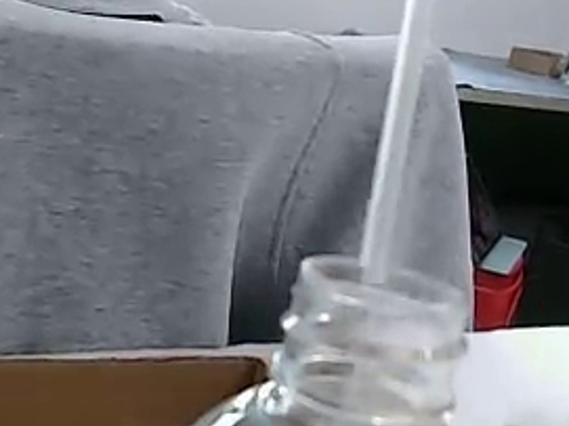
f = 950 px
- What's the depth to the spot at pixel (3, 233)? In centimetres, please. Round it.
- Roughly 47 centimetres from the viewpoint.
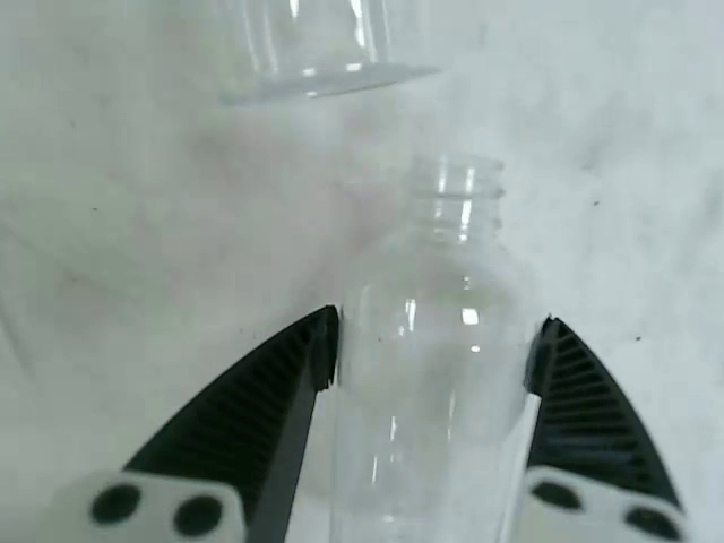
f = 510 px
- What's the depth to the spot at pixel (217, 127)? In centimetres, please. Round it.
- Roughly 13 centimetres from the viewpoint.
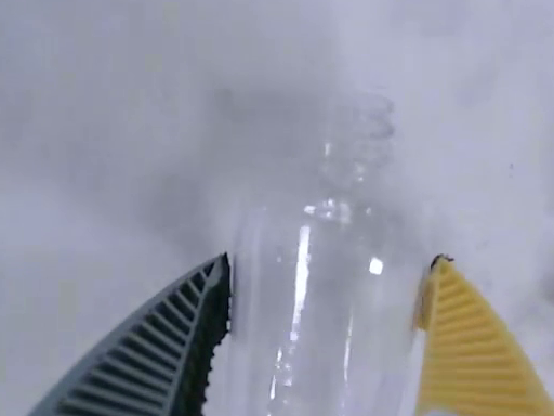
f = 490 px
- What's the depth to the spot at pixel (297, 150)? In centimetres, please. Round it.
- Roughly 13 centimetres from the viewpoint.
